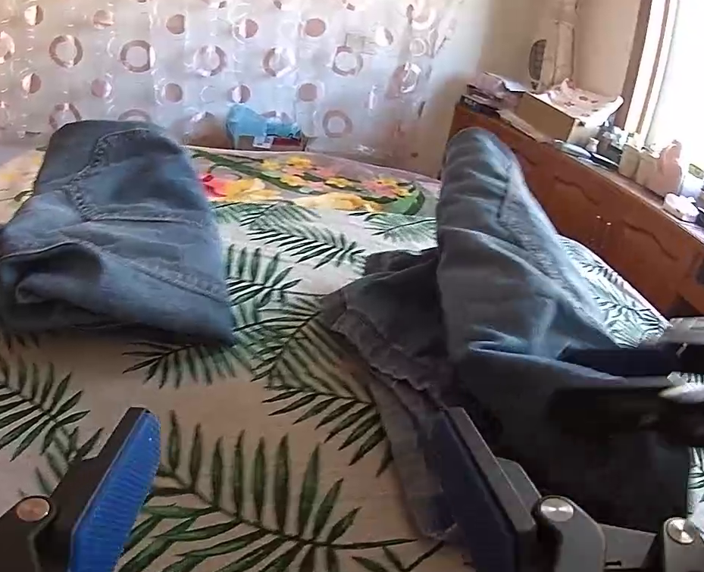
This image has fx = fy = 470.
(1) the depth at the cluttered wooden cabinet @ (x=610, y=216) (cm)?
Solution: around 144 centimetres
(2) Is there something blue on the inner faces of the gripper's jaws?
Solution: Yes, blue pads.
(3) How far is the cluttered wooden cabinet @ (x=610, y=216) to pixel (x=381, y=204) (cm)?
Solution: around 85 centimetres
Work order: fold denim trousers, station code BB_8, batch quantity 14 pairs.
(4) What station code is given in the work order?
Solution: The station code is BB_8.
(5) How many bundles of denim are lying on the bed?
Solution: There are two bundles of denim.
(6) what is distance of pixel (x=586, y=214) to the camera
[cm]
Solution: around 154 centimetres
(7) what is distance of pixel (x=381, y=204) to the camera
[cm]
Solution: around 125 centimetres
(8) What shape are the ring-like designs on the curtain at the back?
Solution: Round
